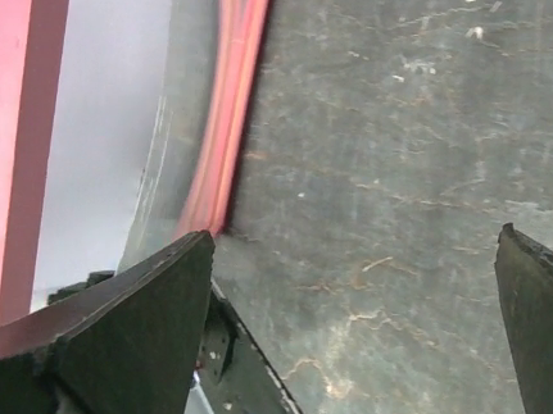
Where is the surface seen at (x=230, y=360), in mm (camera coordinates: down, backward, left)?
(157, -590, 44)

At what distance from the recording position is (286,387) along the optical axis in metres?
0.496

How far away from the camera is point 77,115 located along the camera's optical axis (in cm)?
83.3

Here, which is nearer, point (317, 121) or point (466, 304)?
point (466, 304)

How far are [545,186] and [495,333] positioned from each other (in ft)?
0.287

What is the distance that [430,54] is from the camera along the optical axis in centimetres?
34.9

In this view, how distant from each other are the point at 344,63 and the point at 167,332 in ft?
1.168

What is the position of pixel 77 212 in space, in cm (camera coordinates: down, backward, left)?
(0.6, -89.9, 29.7)

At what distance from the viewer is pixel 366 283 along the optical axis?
1.321ft

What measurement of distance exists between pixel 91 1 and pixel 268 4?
0.329m

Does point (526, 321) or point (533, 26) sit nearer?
point (526, 321)

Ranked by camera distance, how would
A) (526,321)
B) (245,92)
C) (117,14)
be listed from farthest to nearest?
(117,14)
(245,92)
(526,321)

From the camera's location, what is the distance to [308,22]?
19.15 inches

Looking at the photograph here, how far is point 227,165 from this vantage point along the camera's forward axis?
60.3 cm

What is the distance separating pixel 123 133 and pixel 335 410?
0.582 m

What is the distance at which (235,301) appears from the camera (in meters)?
0.595

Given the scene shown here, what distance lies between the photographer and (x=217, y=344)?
1.982 feet

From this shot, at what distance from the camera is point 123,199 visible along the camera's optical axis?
3.009ft

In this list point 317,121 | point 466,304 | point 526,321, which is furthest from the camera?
point 317,121

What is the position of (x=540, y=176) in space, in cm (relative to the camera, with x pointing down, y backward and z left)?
(-1.6, -27.3, -13.8)

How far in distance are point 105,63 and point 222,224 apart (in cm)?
33.9

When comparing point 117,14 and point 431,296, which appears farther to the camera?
point 117,14

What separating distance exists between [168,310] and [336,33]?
375mm
